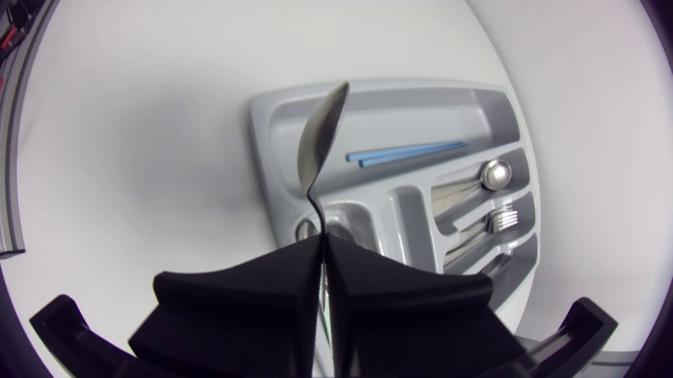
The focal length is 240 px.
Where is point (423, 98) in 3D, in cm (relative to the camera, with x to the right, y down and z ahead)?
(10.3, -8.4, 23.1)

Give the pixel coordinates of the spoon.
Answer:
(320, 137)

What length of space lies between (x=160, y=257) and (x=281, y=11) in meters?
0.272

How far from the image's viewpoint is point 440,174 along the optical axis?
194 millimetres

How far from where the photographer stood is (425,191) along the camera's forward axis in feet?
0.614

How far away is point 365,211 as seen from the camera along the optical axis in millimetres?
173

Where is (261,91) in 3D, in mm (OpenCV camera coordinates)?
(-58, -76, 197)

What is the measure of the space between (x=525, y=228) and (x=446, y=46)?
31.1 centimetres

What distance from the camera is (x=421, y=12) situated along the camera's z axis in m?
0.311

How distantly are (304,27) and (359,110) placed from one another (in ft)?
0.373

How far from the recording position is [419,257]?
0.653 ft

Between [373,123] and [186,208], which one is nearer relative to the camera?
[186,208]

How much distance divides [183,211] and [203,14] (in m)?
0.202

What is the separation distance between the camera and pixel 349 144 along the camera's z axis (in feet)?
0.719

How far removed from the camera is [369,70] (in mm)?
243

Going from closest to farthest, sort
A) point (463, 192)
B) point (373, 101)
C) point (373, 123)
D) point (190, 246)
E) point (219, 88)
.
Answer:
point (190, 246) → point (219, 88) → point (373, 101) → point (373, 123) → point (463, 192)

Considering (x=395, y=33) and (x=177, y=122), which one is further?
(x=395, y=33)

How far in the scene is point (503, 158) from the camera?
283 millimetres
